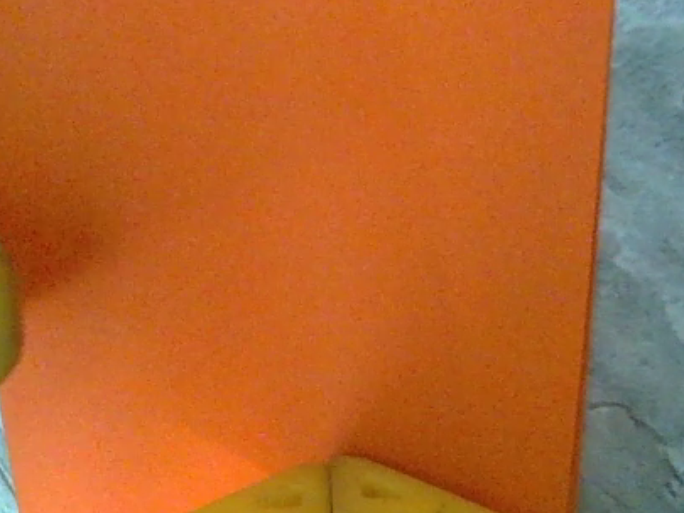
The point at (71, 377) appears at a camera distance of 13.3 cm.
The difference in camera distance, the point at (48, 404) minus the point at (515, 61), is 7.7 cm.
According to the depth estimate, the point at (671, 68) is 5.9 cm from the camera.
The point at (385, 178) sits 7.7 cm from the camera.
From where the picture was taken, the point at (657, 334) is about 6.5 cm away.
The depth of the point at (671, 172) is 6.1 cm.
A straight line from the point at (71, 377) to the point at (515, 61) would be 10.8 cm long.
